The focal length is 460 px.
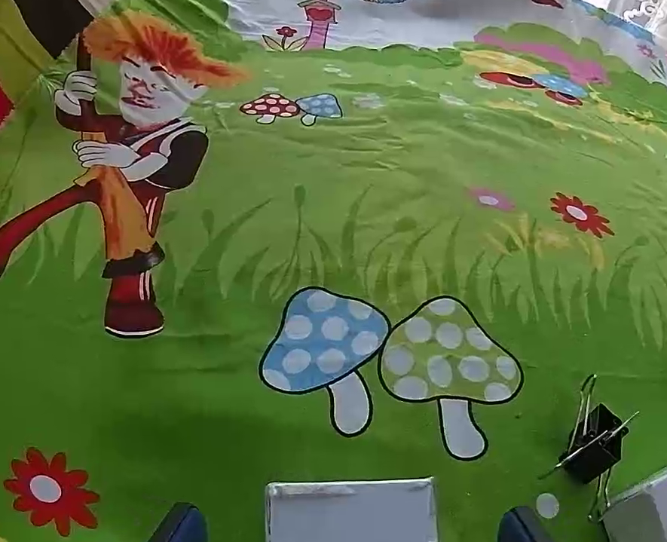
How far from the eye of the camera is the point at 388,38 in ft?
1.283

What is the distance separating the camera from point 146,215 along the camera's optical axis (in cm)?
22.2

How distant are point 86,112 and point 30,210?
0.276 feet

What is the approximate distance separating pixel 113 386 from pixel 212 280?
62 millimetres

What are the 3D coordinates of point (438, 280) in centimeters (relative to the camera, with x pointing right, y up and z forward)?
(4.5, -0.3, 20.0)

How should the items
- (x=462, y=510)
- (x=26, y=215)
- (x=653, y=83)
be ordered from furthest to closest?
(x=653, y=83), (x=26, y=215), (x=462, y=510)

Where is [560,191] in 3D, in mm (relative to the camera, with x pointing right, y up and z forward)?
(134, 54, 256)

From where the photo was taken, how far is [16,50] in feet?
0.668

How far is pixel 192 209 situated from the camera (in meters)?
0.225

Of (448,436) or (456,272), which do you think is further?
(456,272)

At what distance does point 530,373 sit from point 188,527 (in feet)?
0.464

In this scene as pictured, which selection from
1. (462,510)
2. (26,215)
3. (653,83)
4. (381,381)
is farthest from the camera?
(653,83)

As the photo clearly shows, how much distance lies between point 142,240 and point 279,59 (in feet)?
0.690

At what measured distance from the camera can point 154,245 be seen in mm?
209

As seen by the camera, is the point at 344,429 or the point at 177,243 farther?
the point at 177,243

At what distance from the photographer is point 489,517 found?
135 mm

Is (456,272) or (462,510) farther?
(456,272)

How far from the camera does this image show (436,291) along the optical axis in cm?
19.6

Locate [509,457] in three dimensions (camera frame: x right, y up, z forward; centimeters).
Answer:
(6.4, -6.5, 14.9)

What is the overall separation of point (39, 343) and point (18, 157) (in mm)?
120

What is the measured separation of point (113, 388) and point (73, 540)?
2.33 inches

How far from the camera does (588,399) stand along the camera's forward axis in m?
0.167

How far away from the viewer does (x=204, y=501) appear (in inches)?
5.30
